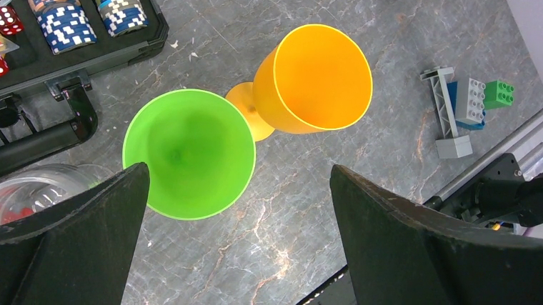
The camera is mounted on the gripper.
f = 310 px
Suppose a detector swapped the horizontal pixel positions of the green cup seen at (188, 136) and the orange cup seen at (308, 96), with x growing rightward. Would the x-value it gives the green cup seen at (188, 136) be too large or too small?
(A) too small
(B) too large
B
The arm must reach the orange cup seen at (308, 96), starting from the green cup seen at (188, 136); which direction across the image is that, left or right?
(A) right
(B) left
A
